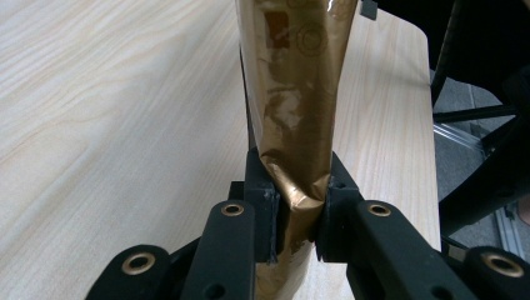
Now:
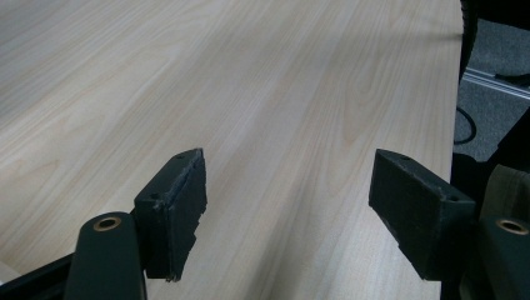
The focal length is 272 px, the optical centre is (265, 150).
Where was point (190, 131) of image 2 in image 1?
hidden
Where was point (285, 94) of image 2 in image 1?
hidden
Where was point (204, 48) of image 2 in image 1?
[142, 129]
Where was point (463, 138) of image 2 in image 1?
hidden
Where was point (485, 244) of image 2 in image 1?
on the gripper
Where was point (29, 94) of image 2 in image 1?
out of view
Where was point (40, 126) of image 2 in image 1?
out of view
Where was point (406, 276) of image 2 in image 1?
out of view
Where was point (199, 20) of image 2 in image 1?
[136, 82]
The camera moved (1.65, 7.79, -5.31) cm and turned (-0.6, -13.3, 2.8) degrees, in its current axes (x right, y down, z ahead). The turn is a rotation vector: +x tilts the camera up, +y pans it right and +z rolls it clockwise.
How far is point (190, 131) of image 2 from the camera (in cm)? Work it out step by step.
In image 1: hidden, so can't triangulate
Estimated depth ≈ 19.1 cm
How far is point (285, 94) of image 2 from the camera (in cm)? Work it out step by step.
In image 1: hidden, so can't triangulate
Estimated depth ≈ 21.3 cm
